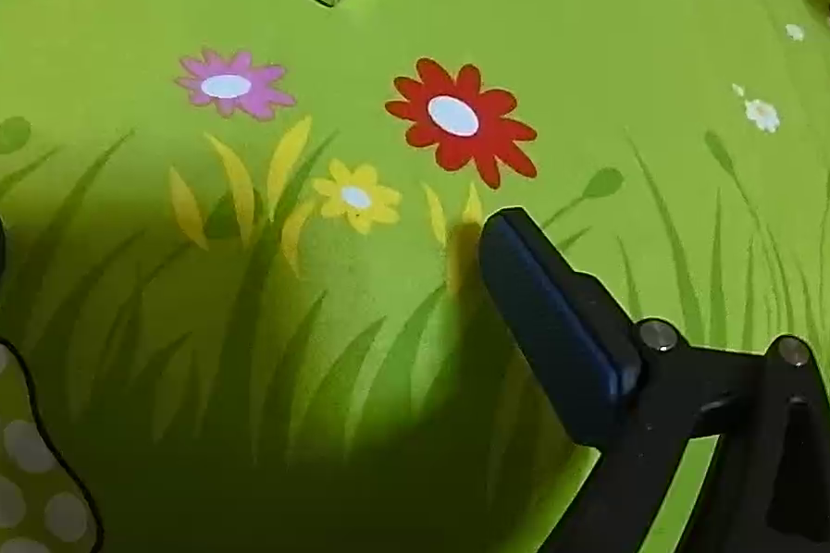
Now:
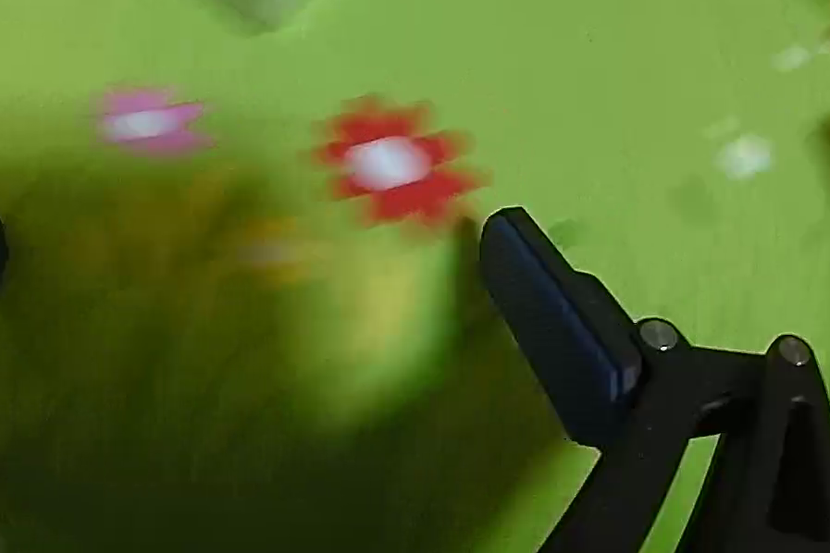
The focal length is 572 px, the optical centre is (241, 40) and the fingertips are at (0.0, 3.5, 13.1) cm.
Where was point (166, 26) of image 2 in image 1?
[236, 0]
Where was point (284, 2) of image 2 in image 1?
out of view
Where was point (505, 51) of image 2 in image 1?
[540, 23]
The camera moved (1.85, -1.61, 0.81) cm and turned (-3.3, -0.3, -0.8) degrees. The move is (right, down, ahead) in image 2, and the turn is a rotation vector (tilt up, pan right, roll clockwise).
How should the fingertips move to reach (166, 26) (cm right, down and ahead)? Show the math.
Match in image 1: (236, 0)
Lens distortion: small
Corrected for the turn = (236, 0) rotated by (3.3, 0.3, 0.8) degrees = (240, -33)
Shift in x = 240 - 166 = 74 px
Pixels from centre = 240 - 241 = -1 px
Depth = (focal length * move right - pixels from centre * move ahead) / shift = (572 * 1.85 - (-1) * 0.81) / 74 = (1058.2 - (-0.81)) / 74 = 1059.01 / 74 = 14.3 cm
Right of the camera = (x - centre x) * depth / focal length = (166 - 241) * 14.3 / 572 = -1.9 cm
Down from the camera = (y - centre y) * depth / focal length = (26 - 40) * 14.3 / 572 = -0.4 cm
Offset = (right, down, depth) - fingertips = (-1.9, -0.4, 14.3) - (0.0, 3.5, 13.1) = (-1.9, -3.9, 1.2) cm
Between the fingers? no
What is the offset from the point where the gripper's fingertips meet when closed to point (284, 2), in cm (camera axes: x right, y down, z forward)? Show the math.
Match in image 1: out of view, so can't triangulate
Depth ≈ 14.1 cm
Right of the camera = (x - centre x) * depth / focal length = (284 - 241) * 14.1 / 572 = 1.1 cm
Down from the camera = (y - centre y) * depth / focal length = (2 - 40) * 14.1 / 572 = -0.9 cm
Offset = (right, down, depth) - fingertips = (1.1, -0.9, 14.1) - (0.0, 3.5, 13.1) = (1.1, -4.4, 1.0) cm
Between the fingers? no
